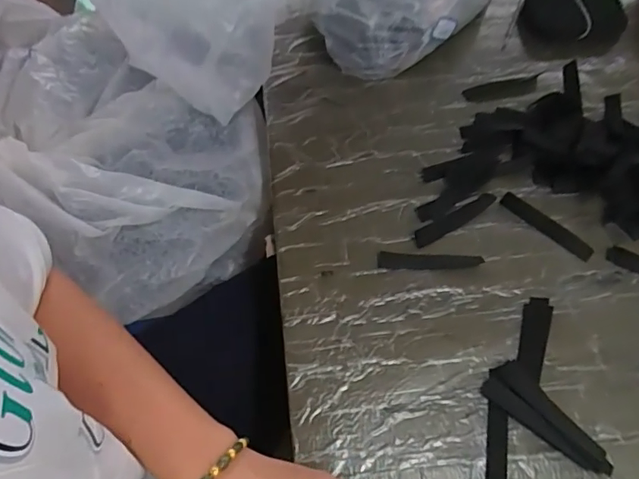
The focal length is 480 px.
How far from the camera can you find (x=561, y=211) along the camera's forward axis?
0.460 meters

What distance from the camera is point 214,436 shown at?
321mm

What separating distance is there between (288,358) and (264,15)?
0.364 metres

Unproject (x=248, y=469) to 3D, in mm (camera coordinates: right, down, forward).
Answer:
(-45, 146, 305)

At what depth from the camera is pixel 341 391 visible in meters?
0.375

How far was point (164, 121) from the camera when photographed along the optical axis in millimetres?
525

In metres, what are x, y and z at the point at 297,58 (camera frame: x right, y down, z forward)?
(-0.025, -0.209, 0.554)

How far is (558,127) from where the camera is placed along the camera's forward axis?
49.1cm

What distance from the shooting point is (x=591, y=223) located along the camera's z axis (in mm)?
451

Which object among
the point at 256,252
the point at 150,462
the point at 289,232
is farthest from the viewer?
the point at 256,252

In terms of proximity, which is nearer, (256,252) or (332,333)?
(332,333)

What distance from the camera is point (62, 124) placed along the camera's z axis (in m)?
0.493

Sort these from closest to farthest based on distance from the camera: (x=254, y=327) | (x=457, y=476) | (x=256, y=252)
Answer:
1. (x=457, y=476)
2. (x=256, y=252)
3. (x=254, y=327)

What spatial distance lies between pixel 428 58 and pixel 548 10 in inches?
6.65

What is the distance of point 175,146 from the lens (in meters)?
0.532

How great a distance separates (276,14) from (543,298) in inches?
15.73

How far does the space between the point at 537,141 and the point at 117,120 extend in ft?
1.436

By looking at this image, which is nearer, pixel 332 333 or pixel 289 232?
pixel 332 333

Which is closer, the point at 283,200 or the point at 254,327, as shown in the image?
the point at 283,200

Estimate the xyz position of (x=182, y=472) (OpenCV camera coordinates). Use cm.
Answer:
(-8.7, 14.9, 30.6)

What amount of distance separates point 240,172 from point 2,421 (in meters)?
0.362

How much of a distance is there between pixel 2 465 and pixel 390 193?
36.9 centimetres

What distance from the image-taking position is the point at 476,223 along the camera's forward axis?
0.452 m
